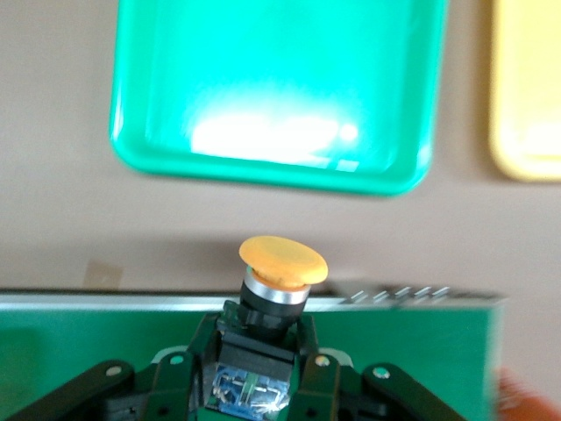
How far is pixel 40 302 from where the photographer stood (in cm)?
21.8

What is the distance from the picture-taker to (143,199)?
0.28 meters

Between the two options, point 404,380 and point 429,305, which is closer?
point 404,380

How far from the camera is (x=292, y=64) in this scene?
288mm

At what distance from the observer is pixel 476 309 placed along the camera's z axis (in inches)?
9.40

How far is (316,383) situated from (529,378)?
324 mm

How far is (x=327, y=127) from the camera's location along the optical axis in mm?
292

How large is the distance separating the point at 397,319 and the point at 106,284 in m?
0.23

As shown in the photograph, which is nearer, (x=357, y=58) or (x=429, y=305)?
(x=429, y=305)

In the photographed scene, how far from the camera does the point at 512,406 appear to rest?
0.28 metres

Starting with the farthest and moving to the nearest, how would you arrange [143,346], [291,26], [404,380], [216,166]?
1. [291,26]
2. [216,166]
3. [143,346]
4. [404,380]

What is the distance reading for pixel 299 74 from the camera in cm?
28.8

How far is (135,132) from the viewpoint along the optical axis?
10.56 inches

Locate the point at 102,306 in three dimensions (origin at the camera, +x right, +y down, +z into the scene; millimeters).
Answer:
(-117, 61, 219)

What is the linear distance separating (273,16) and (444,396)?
1.066ft

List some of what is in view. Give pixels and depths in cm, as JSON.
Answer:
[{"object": "yellow-orange button", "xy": [282, 263], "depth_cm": 14.3}]

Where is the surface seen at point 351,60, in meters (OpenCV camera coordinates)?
(0.059, -0.131, 0.291)

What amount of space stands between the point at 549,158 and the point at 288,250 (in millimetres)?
291
